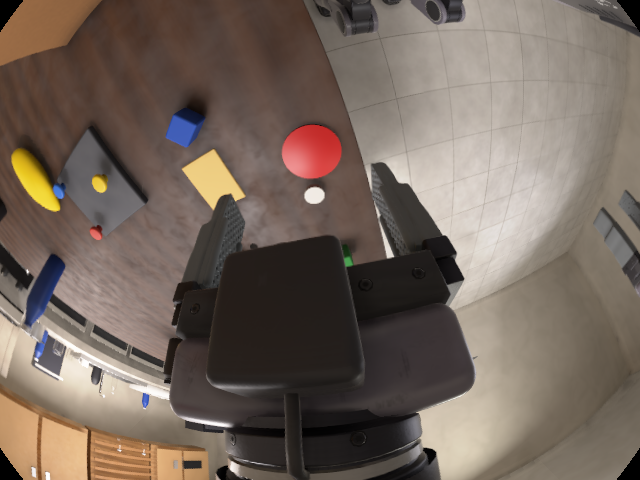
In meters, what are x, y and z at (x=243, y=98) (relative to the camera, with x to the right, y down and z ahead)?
(-0.088, -0.163, 0.220)

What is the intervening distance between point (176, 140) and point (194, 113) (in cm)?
3.9

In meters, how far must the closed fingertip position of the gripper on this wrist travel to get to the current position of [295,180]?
0.163

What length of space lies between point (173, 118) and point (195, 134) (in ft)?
0.118

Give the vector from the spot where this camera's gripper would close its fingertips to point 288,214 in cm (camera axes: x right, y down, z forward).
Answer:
(-3.7, -0.7, 19.4)

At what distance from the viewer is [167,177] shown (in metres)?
0.273

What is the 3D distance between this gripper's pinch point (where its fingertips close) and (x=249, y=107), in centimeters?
16.0

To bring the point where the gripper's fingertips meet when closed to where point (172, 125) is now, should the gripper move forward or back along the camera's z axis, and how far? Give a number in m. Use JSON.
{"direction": "forward", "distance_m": 0.042}

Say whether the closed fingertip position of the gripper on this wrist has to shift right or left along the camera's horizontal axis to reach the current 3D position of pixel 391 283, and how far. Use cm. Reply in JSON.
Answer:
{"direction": "right", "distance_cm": 3.4}

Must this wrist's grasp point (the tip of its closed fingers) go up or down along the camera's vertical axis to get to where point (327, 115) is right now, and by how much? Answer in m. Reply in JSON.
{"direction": "up", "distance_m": 0.117}

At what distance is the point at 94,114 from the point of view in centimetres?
17.4

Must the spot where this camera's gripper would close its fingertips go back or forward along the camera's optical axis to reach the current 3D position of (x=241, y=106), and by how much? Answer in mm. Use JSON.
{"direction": "forward", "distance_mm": 72}

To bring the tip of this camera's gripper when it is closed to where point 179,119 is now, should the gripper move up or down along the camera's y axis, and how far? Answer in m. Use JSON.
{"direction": "up", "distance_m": 0.099}

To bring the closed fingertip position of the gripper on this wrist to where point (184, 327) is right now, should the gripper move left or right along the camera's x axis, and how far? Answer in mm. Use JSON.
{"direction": "left", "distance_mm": 37}

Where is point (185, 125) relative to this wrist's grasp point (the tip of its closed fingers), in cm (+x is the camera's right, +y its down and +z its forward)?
(-13.6, -9.4, 4.6)

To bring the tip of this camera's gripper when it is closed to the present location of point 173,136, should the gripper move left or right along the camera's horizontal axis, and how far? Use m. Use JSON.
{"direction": "left", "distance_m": 0.155}

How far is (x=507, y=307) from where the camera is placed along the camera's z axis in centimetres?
261.9

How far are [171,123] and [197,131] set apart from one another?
0.117 ft

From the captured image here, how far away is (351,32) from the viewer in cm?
46.7

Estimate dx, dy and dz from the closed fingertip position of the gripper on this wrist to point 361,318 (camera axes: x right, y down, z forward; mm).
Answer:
(24, 54, -91)
